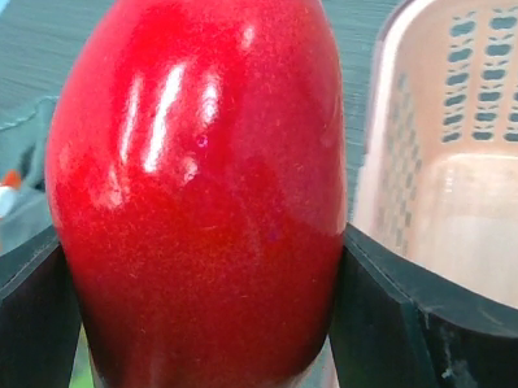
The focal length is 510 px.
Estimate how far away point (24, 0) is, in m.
0.736
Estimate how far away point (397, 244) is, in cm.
33.9
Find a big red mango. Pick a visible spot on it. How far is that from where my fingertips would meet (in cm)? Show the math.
Where the fingertips would meet: at (203, 225), depth ≈ 14.9 cm
Big red mango: at (199, 197), depth ≈ 9.2 cm
Forward = object depth - fingertip depth = 9.2 - 14.9 = -5.7 cm
Right of the fingertips ≈ 0.0 cm
Down from the fingertips ≈ -1.2 cm
Distance = √(forward² + right² + down²) = √((-5.7)² + 0.0² + (-1.2)²) = 5.8 cm
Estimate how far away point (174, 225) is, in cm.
9.2
